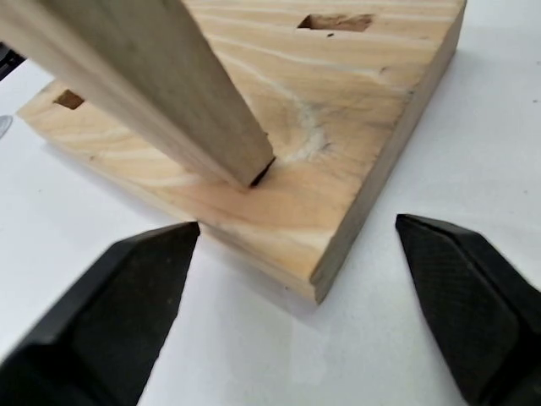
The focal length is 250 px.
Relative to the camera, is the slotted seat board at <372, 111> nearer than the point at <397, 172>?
yes

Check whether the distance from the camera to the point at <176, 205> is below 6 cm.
no

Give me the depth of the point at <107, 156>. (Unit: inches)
About 5.1 in from the camera.

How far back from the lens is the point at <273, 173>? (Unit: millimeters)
Estimated at 89 mm.

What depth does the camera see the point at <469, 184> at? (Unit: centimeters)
The point at <469, 184> sits about 10.7 cm away.

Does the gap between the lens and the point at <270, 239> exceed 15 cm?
no

